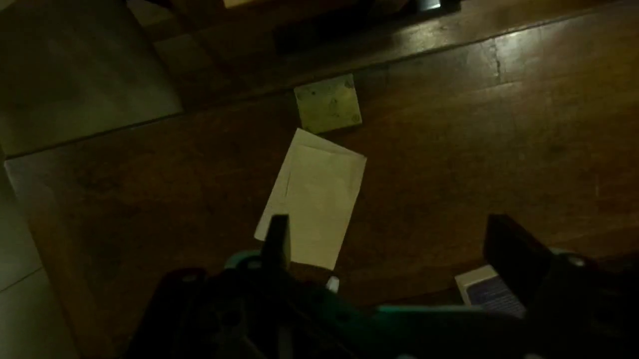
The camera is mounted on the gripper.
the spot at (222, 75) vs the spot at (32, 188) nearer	the spot at (32, 188)
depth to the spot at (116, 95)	76.8 centimetres
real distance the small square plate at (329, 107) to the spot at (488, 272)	31.4 centimetres
